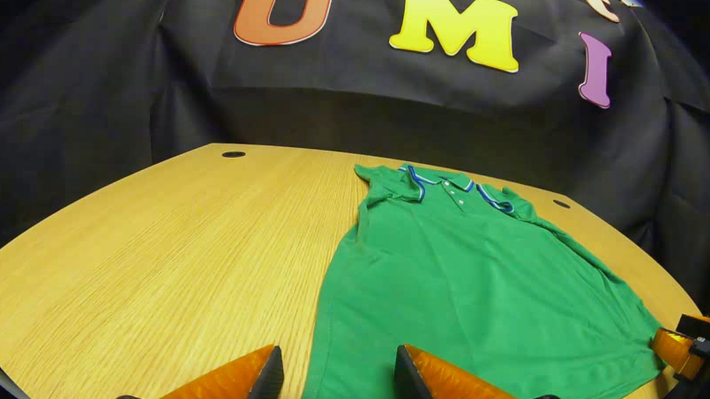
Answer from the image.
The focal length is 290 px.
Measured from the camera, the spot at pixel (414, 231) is 30.9 cm away.
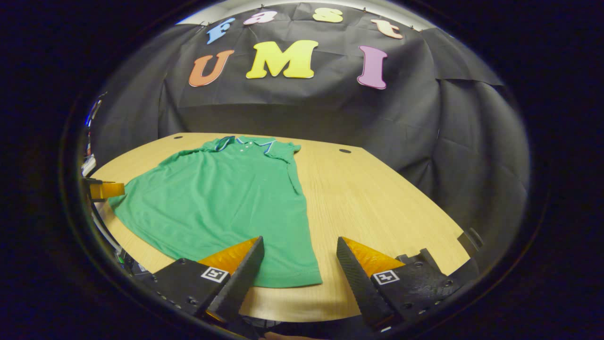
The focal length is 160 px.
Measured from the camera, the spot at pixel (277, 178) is 32.3 cm away.
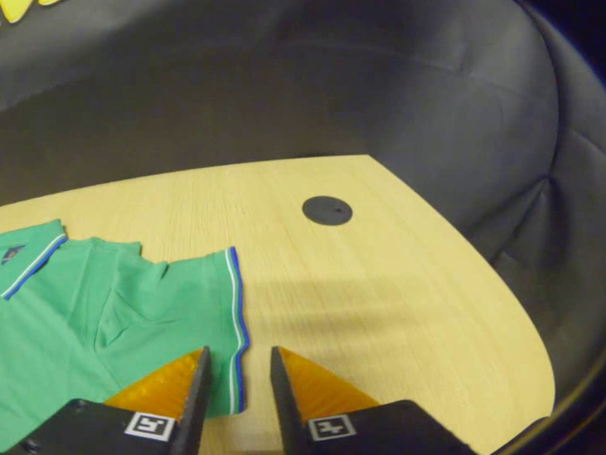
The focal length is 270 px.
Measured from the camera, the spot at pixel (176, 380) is 8.9 cm away.
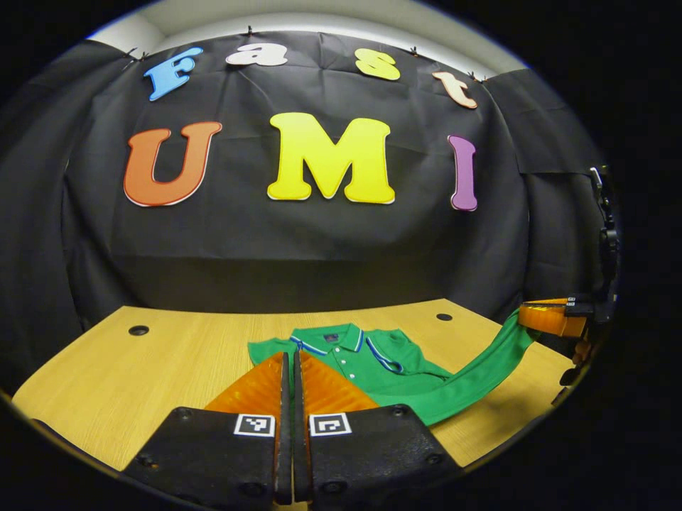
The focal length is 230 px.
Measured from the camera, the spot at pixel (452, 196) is 65.1 cm away.
